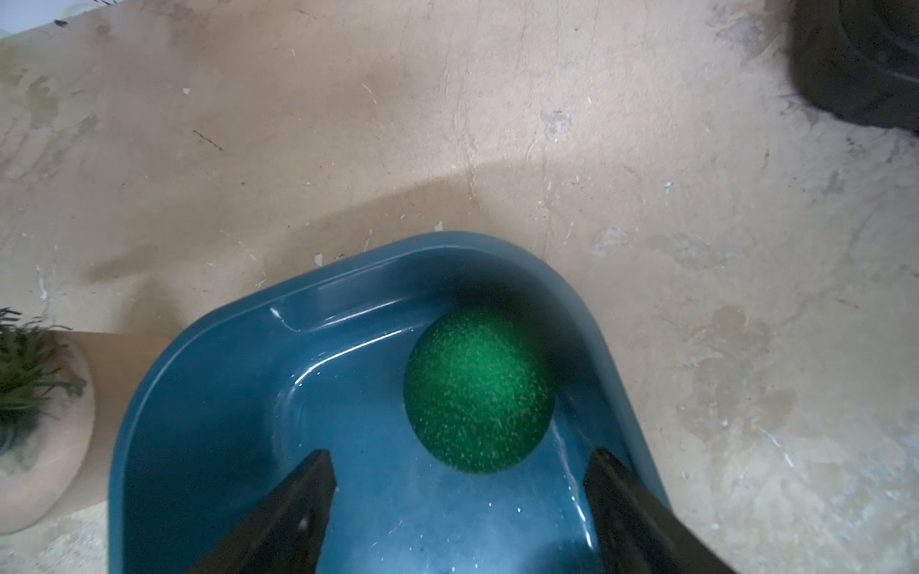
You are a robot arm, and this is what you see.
how far to the green glitter ball at (x=480, y=389) from gripper tips in each direction
=> 0.7 cm to the right, 1.0 cm up and 2.0 cm forward, relative to the hand.
If we only count the gripper's forward direction, how far is the round-cornered teal plastic bin at (x=275, y=381) from the fingertips?
=> Around 5.8 cm to go.
need to line the fingers up with the round-cornered teal plastic bin at (x=275, y=381), which way, left or right?
=> Confirmed: left.
